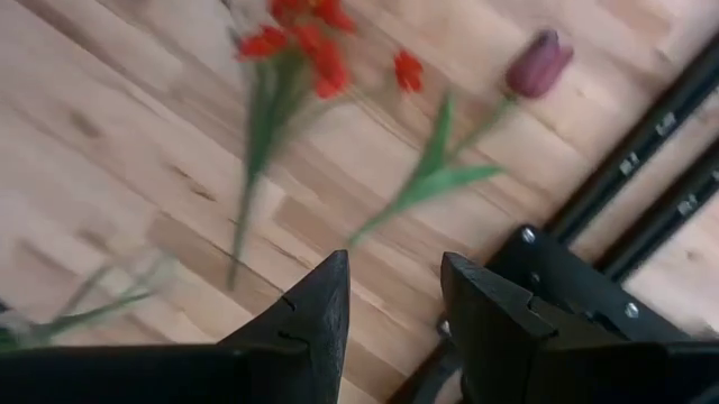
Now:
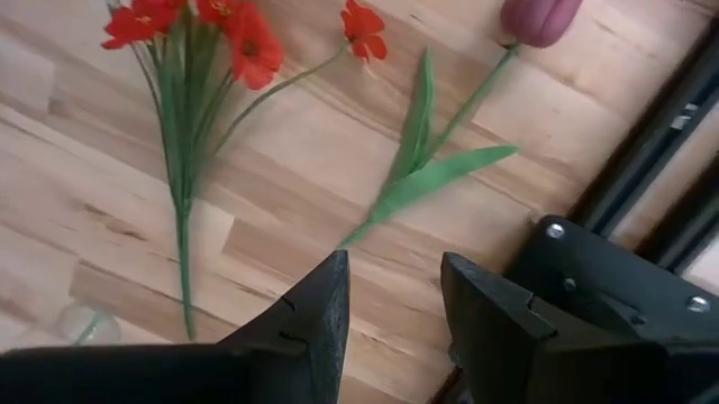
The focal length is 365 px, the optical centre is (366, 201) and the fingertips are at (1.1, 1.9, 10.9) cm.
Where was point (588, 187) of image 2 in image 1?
[558, 208]
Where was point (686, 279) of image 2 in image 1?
[625, 290]
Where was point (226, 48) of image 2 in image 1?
[309, 70]
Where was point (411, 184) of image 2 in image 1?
[424, 186]
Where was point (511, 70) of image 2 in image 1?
[510, 113]
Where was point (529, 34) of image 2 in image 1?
[523, 89]
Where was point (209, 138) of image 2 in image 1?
[282, 130]
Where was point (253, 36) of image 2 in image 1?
[329, 64]
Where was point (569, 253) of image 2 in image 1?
[537, 255]
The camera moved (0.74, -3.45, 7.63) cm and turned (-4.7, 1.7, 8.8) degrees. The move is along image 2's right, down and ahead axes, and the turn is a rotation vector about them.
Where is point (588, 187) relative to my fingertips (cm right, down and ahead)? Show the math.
In image 1: (558, 208)
Lens distortion: small
Corrected for the turn = (558, 208) rotated by (4.7, -1.7, -8.8) degrees = (542, 150)
Shift in x = 542 - 588 = -46 px
Pixels from centre = 542 - 366 = 176 px
Depth = (focal length · move right - pixels from centre · move ahead) / shift = (365 · 0.74 - 176 · 7.63) / (-46) = (270.1 - 1342.88) / (-46) = -1072.78 / (-46) = 23.3 cm
Right of the camera = (x - centre x) · depth / focal length = (588 - 366) · 23.3 / 365 = 14.2 cm
Down from the camera = (y - centre y) · depth / focal length = (187 - 201) · 23.3 / 365 = -0.9 cm
Offset = (right, down, depth) - fingertips = (14.2, -0.9, 23.3) - (1.1, 1.9, 10.9) = (13.1, -2.8, 12.4) cm
Between the fingers? no
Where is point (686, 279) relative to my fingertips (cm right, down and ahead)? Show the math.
In image 1: (625, 290)
Lens distortion: small
Corrected for the turn = (625, 290) rotated by (4.7, -1.7, -8.8) degrees = (614, 219)
Shift in x = 614 - 686 = -72 px
Pixels from centre = 614 - 366 = 248 px
Depth = (focal length · move right - pixels from centre · move ahead) / shift = (365 · 0.74 - 248 · 7.63) / (-72) = (270.1 - 1892.24) / (-72) = -1622.14 / (-72) = 22.5 cm
Right of the camera ≈ 20.1 cm
Down from the camera ≈ 4.9 cm
Offset = (right, down, depth) - fingertips = (20.1, 4.9, 22.5) - (1.1, 1.9, 10.9) = (19.0, 3.0, 11.6) cm
Between the fingers? no
